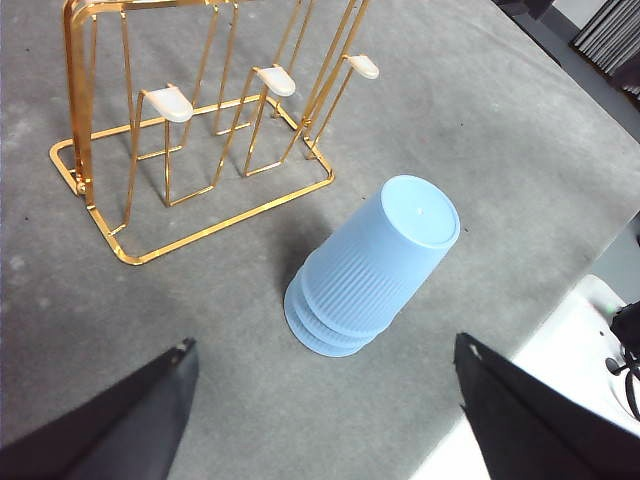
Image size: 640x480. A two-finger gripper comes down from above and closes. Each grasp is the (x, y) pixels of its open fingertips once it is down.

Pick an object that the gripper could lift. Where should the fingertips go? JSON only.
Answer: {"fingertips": [[343, 195], [439, 293]]}

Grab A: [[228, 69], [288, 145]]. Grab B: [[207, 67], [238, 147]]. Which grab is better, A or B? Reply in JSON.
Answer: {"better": "A", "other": "slips"}

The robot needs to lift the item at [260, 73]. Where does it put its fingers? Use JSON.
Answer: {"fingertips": [[242, 69], [276, 145]]}

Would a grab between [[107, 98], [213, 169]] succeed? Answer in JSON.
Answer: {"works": false, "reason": "blocked"}

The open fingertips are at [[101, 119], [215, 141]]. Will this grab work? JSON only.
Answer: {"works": false, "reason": "blocked"}

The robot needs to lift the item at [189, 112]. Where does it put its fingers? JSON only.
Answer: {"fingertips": [[121, 157], [201, 114]]}

